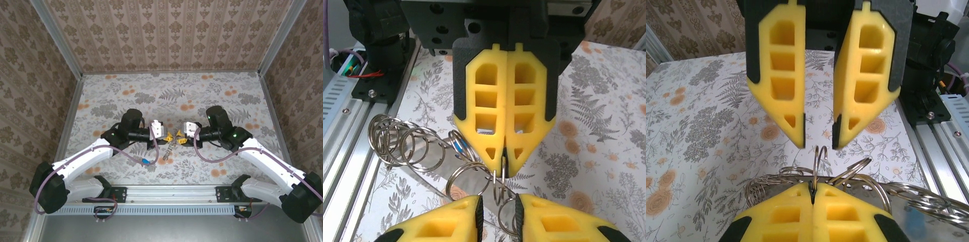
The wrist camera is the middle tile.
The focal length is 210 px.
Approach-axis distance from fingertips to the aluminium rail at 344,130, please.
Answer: 23 centimeters
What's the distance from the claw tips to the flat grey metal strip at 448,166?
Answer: 25 centimeters
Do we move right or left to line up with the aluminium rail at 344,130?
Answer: left
